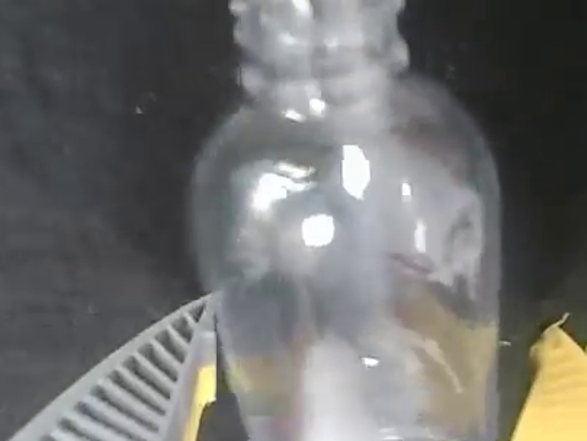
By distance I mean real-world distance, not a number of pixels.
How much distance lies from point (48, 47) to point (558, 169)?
9.0 cm

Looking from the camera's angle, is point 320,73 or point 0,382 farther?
point 0,382

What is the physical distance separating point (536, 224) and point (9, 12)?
98 mm

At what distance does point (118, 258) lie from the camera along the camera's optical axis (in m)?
0.119

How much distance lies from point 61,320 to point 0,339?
12 millimetres

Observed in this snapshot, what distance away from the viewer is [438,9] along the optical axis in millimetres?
103

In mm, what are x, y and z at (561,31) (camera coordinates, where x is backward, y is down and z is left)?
(-109, -31, -44)

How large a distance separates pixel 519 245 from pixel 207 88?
2.64 inches

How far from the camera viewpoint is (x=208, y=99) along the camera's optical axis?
0.105 m

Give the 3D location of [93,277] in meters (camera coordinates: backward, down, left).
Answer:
(-0.120, 0.010, 0.036)

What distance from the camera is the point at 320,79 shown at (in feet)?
0.320

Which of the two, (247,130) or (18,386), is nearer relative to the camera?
(247,130)

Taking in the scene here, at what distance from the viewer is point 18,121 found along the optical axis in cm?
10.5

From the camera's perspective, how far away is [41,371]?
0.129 meters

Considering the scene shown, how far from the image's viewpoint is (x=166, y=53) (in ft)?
0.337

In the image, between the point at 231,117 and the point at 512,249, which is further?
the point at 512,249

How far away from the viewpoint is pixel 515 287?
0.133m
